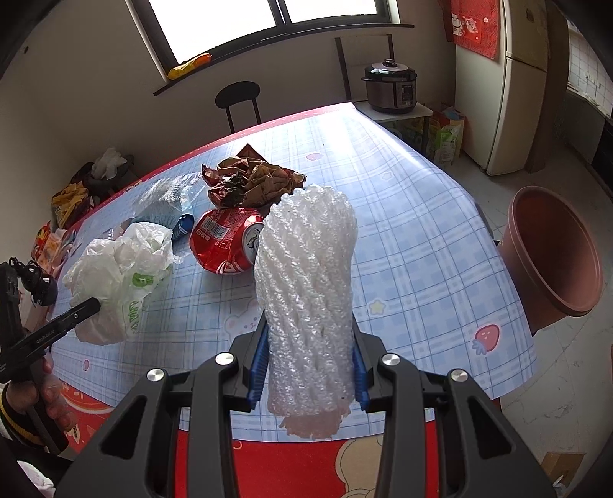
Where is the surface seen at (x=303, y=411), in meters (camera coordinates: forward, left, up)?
(0.078, 0.001, -0.062)

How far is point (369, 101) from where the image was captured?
3.482 feet

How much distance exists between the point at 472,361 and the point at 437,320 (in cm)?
5.7

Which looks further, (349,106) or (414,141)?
(414,141)

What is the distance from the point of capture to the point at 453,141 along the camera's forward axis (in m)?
1.181

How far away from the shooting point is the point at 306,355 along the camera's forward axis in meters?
0.088

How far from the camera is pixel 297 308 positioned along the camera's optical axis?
3.83 inches

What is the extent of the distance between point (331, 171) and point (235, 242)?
0.203 m

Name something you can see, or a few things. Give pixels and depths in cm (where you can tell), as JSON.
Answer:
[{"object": "rice cooker", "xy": [391, 84], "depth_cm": 86.8}, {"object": "crushed red can", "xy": [226, 245], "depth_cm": 28.3}, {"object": "white foam net sleeve", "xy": [307, 291]}, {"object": "brown tub", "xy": [556, 253]}]

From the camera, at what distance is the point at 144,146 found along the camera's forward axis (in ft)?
3.662

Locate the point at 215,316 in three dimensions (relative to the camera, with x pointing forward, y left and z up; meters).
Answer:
(0.270, 0.110, -0.076)

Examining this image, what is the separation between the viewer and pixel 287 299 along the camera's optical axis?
0.100m

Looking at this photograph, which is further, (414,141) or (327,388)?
(414,141)

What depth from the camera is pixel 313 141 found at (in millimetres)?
433

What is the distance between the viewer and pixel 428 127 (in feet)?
3.620

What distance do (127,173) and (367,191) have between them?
1.506 meters

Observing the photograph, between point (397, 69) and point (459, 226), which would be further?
point (397, 69)

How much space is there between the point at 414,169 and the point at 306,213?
0.249 m
